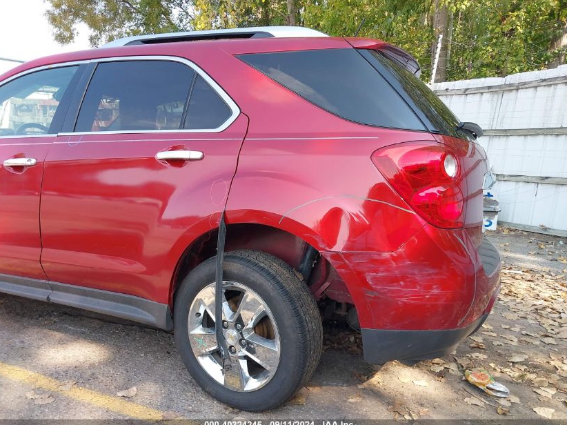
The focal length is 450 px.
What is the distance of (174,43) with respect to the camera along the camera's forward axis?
270 cm

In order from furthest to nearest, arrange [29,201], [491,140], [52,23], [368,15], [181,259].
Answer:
[52,23] → [368,15] → [491,140] → [29,201] → [181,259]

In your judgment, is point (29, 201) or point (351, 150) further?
point (29, 201)

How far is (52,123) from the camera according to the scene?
9.81 feet

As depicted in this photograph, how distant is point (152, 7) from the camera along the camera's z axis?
20.1 meters

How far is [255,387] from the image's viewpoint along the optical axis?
231cm

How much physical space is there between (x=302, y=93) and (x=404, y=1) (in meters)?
11.0

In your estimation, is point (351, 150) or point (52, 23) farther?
point (52, 23)

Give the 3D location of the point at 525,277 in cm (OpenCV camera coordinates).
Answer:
(277, 74, 518)

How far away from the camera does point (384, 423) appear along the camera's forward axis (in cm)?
234

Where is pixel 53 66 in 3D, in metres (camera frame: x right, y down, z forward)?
(-1.60, -1.01, 3.13)

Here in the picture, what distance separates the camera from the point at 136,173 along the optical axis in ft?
8.20

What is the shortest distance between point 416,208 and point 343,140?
0.46 m

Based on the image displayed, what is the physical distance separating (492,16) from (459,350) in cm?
1228

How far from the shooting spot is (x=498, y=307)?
422cm

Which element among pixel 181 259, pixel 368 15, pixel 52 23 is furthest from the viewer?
pixel 52 23

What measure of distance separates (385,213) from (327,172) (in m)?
0.32

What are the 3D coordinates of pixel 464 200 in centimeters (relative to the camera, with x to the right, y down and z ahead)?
(84, -6, 210)

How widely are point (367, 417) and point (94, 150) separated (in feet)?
7.10

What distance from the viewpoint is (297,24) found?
15505mm

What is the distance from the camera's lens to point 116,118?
2.78 m

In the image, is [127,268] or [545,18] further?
[545,18]

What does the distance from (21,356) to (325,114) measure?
2424 mm
